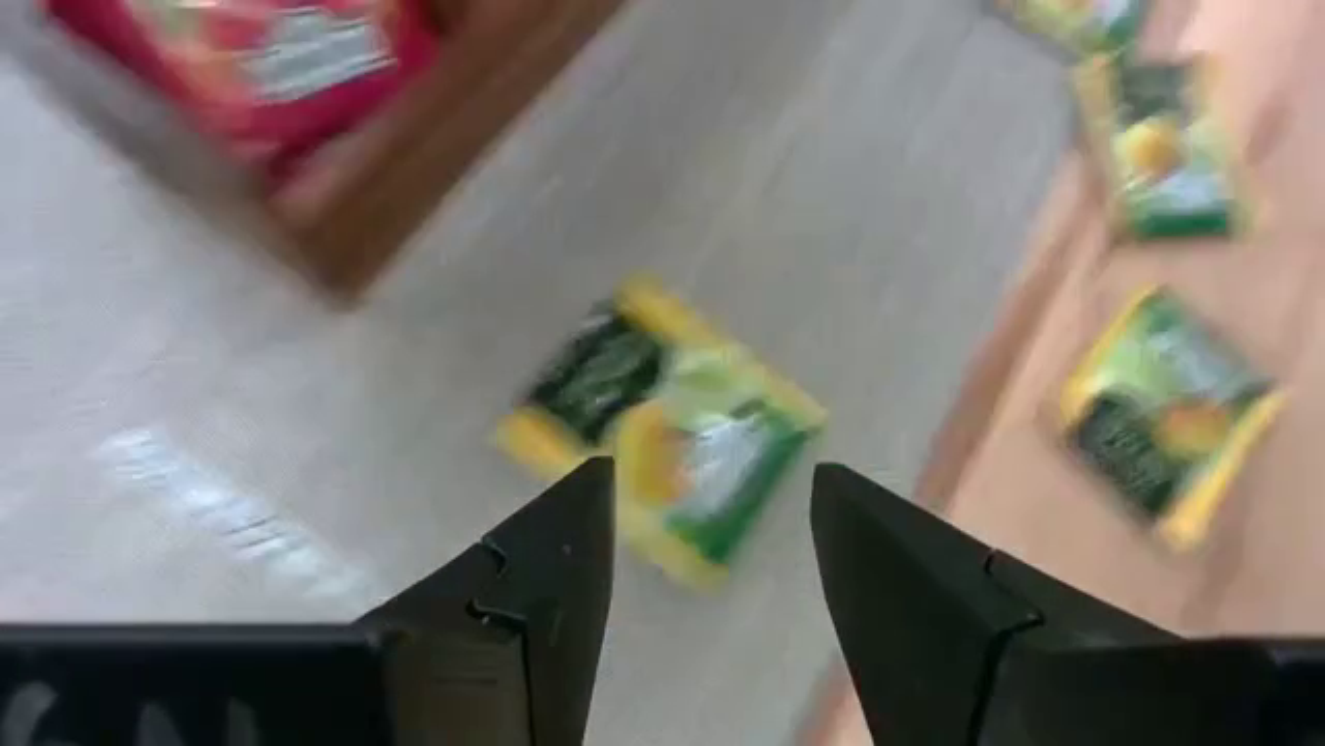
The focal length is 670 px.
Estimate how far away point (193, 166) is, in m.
0.148
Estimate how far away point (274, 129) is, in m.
0.153
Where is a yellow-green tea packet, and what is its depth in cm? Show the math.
Position in the image: (1170, 405)
Edge pixels: (1090, 352), (1233, 474)
Size in the image = sqrt((1233 - 1090)^2 + (474 - 352)^2) = 188 px
Real size ≈ 6.9 cm
Depth = focal length * real size / size in the image = 670 * 6.9 / 188 = 24.6 cm
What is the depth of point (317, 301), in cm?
19.3
